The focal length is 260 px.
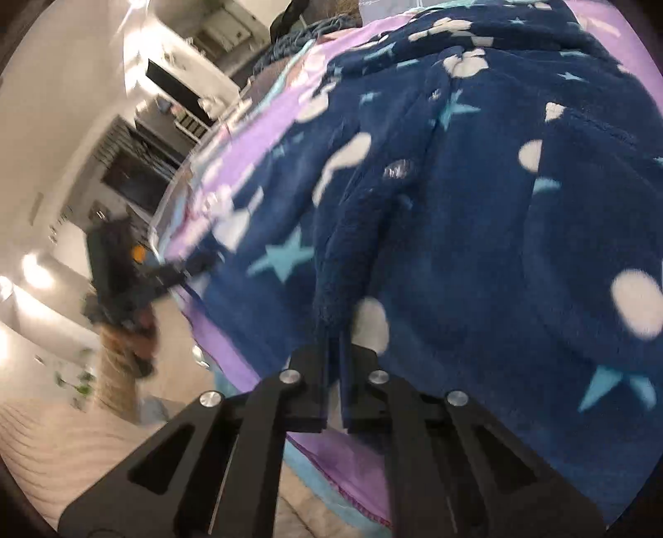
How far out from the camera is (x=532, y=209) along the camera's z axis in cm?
8.9

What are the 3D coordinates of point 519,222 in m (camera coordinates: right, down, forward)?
(0.087, -0.019, 0.093)

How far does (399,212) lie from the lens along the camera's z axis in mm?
137

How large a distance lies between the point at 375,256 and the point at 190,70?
11.815 ft

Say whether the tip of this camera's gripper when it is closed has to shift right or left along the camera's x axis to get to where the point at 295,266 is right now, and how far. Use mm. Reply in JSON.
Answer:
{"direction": "left", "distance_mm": 26}

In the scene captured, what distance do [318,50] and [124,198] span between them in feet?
15.645

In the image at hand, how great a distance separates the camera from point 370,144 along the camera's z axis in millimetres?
192

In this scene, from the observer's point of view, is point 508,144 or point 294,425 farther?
point 508,144

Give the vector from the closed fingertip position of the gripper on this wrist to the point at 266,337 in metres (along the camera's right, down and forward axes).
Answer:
(-0.045, 0.014, 0.035)

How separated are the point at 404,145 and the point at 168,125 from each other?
4.687 meters

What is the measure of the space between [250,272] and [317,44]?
2.995ft

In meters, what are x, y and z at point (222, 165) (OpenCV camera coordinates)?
(-0.273, -0.247, 0.572)

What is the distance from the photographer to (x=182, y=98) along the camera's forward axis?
285.8 centimetres

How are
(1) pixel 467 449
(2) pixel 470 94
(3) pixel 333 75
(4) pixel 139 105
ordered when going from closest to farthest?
(1) pixel 467 449, (2) pixel 470 94, (3) pixel 333 75, (4) pixel 139 105

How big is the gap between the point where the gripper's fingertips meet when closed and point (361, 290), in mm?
27

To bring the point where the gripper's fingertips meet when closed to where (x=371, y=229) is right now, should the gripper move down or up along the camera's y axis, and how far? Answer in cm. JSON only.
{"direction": "up", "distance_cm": 5.5}

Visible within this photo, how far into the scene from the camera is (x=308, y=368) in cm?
9.1

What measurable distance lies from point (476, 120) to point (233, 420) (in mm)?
204

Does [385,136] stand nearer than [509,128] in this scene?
No

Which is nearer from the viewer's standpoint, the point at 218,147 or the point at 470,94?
the point at 470,94

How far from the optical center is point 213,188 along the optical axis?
1.755 feet

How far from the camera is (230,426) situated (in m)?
0.066

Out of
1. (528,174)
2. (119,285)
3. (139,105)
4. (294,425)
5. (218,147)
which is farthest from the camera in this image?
(139,105)

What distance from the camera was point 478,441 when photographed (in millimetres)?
53

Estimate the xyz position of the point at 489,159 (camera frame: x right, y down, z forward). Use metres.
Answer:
(0.089, -0.058, 0.115)

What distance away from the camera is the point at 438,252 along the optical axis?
114 mm

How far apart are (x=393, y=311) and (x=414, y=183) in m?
0.074
